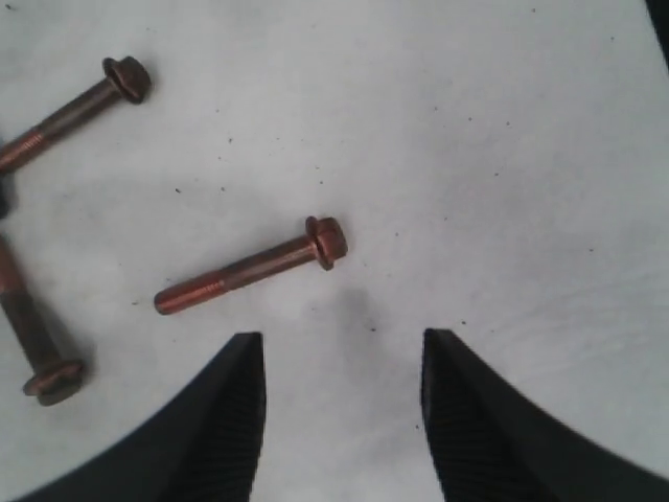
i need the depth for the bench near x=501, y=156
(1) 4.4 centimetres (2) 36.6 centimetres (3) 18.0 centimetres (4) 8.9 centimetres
(3)

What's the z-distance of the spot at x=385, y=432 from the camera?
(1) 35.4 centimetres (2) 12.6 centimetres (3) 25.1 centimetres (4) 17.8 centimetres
(4)

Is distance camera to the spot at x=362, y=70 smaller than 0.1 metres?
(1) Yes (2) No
(2)

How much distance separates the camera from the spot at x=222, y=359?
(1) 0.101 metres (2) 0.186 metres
(1)

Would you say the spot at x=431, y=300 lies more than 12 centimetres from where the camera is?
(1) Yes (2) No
(1)

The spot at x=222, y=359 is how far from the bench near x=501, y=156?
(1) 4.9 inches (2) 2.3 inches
(1)

